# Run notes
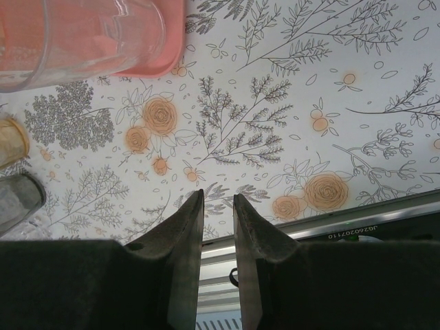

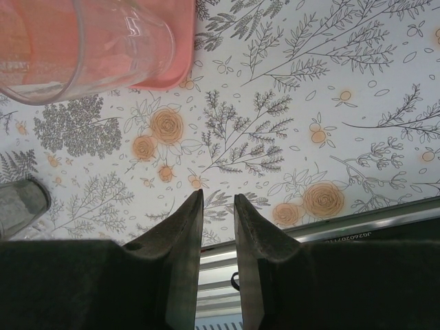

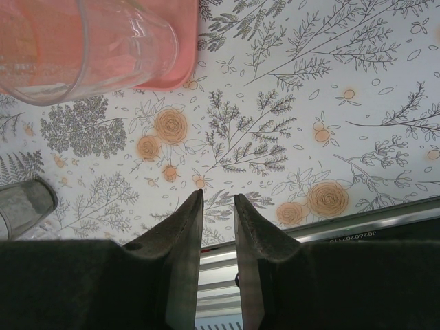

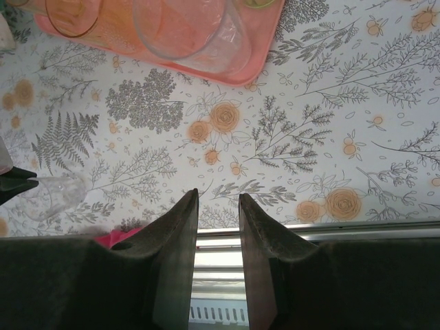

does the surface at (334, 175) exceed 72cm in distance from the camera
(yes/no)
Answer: no
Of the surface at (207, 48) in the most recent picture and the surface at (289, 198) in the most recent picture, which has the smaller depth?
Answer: the surface at (207, 48) in the most recent picture
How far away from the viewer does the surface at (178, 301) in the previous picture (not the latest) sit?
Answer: 7.5cm
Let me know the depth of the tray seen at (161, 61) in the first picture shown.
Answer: 25.5cm
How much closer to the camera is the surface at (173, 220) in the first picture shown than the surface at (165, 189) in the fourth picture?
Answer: 29.3cm
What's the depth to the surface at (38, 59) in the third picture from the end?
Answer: 18.9cm
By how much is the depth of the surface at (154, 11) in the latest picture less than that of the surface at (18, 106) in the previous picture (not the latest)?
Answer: 11.8cm
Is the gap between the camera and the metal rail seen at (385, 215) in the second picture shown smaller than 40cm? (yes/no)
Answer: yes
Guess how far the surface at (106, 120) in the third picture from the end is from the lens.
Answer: 31.4cm
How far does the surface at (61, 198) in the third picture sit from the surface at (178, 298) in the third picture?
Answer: 37.6cm
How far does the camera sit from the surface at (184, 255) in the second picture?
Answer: 8.2cm
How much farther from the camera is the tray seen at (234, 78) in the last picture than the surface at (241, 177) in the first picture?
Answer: 6.4cm
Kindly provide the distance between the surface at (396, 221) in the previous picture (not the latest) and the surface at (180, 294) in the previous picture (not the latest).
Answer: 25.7cm
